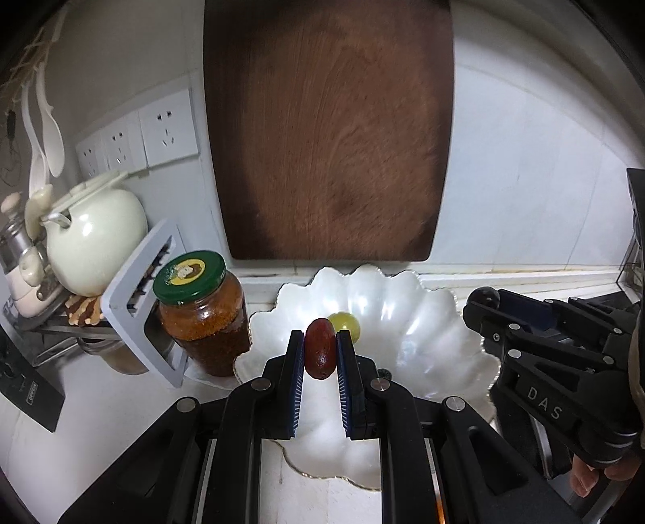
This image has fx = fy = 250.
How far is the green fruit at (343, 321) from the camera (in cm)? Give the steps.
True size ~ 4.3 cm
Opposite edges: (331, 314), (360, 333)
Size in pixels = sqrt((360 - 331)**2 + (333 - 314)**2) = 35 px
Distance from the camera = focal length * true size / size in pixels = 250 * 4.3 / 35 = 30.7 cm
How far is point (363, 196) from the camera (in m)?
0.266
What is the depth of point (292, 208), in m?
0.277
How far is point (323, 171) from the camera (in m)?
0.250
